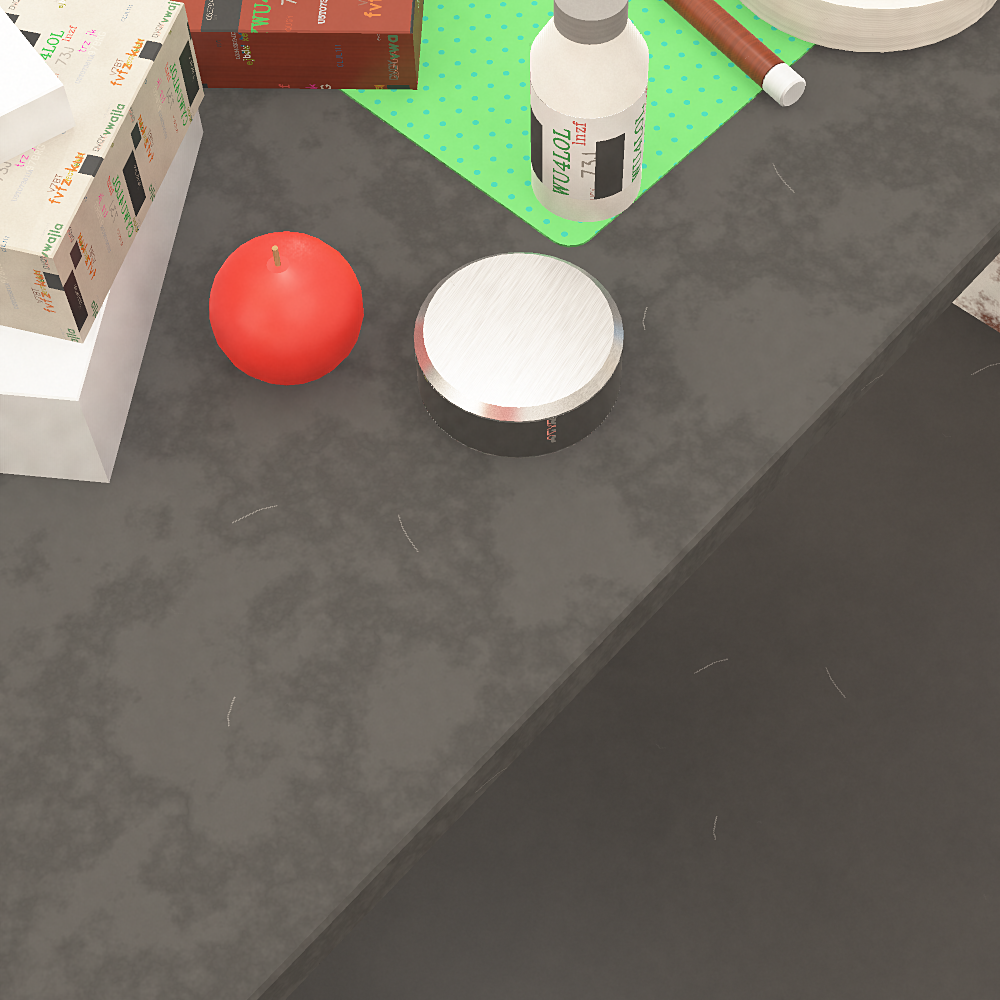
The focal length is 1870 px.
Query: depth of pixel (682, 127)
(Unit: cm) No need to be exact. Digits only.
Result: 85
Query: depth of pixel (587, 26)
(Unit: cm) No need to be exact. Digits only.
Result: 74
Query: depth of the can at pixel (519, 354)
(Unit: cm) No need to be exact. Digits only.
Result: 75
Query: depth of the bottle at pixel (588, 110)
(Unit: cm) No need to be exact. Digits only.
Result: 77
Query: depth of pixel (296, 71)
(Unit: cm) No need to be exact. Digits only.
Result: 86
